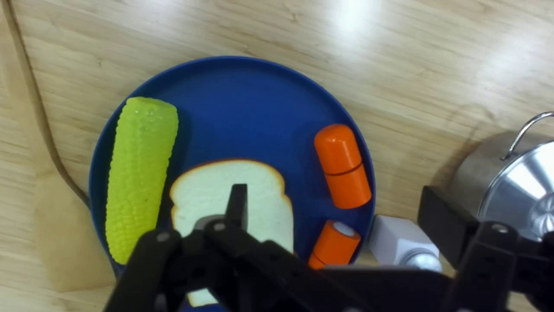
Operator: width of the yellow corn cob (centimetres)? Round it. Tell me briefly.
Robot: It's about 4 centimetres across.
Operator: How far away does the blue plate sit from the point where this was shot (centimetres)? Round it. Tell me briefly.
Robot: Close to 26 centimetres.
Operator: What distance is the yellow corn cob from the camera at (centimetres)? Round it. Tell me briefly.
Robot: Roughly 24 centimetres from the viewpoint.
Operator: Let me check the distance from the yellow corn cob at (142, 173) to the blue plate at (242, 104). Answer in centimetres. Round it. Tell me briefly.
Robot: Approximately 10 centimetres.
